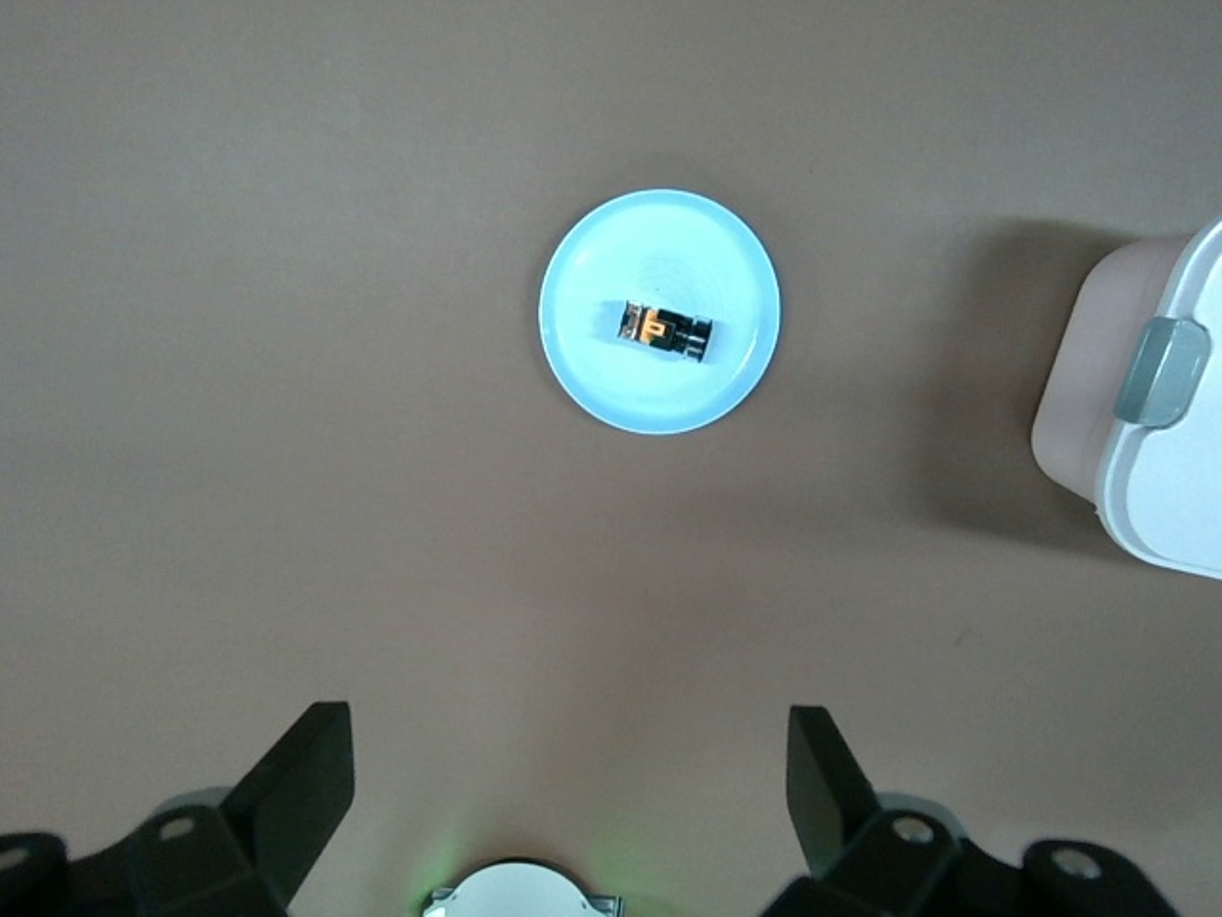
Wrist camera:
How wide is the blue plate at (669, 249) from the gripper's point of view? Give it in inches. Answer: Probably around 7.3 in.
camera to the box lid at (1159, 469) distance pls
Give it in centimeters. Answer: 45.6 cm, roughly.
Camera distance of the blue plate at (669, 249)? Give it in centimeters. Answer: 56.8 cm or so.
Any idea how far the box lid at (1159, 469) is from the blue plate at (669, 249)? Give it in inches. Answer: Roughly 14.2 in in a straight line.
